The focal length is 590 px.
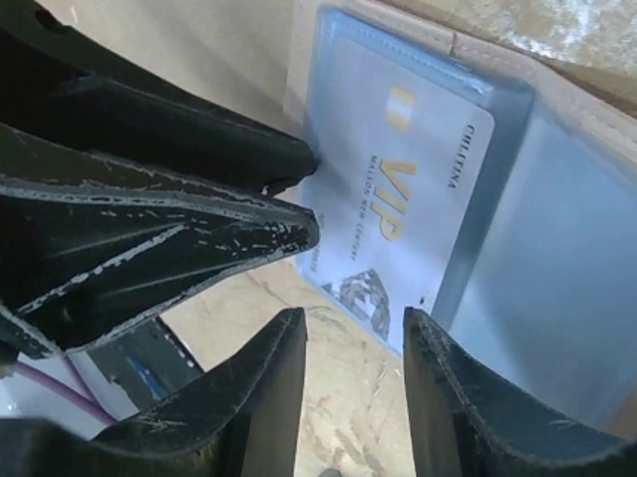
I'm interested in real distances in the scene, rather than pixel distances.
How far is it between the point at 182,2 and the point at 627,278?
183 millimetres

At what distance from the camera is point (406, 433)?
0.730 feet

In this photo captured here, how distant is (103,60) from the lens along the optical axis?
6.23 inches

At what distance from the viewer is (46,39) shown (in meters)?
0.151

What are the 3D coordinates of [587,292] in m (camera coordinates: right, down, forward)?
(0.066, 0.013, 0.141)

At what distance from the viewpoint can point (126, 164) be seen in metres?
0.142

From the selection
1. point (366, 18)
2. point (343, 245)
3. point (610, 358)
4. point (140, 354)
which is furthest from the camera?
point (140, 354)

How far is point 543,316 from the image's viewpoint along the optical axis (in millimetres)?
151

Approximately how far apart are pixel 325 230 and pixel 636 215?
95 mm

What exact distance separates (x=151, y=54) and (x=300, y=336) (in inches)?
6.68

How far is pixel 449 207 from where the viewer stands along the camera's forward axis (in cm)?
15.1

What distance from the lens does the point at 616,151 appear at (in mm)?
128

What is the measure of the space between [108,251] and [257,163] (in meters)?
0.049

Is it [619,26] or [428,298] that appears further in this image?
[428,298]

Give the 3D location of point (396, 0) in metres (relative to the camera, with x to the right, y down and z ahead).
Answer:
(0.021, -0.064, 0.157)

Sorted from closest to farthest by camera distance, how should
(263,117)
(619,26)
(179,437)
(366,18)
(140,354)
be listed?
(179,437), (619,26), (366,18), (263,117), (140,354)

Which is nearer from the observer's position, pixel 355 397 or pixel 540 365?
pixel 540 365

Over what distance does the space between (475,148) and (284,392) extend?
7.3 centimetres

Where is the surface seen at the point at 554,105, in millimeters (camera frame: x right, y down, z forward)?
(56, -32, 135)

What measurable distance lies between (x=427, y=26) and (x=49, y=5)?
23.6cm

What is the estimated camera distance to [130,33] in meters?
0.262

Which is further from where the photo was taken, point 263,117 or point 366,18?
point 263,117

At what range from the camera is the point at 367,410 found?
23.6cm
